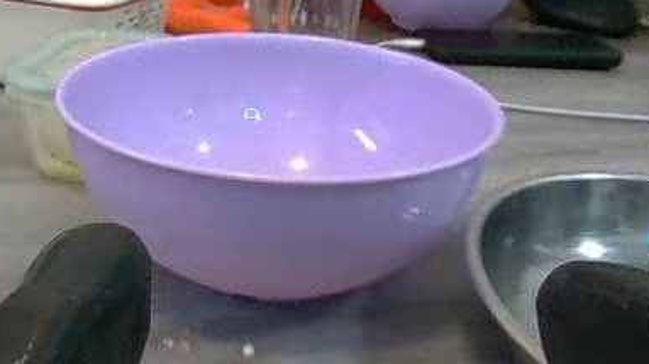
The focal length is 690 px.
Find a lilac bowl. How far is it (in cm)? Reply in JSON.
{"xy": [280, 153], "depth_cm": 27.1}
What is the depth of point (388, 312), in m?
0.224
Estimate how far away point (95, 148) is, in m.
0.182
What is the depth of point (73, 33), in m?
0.330
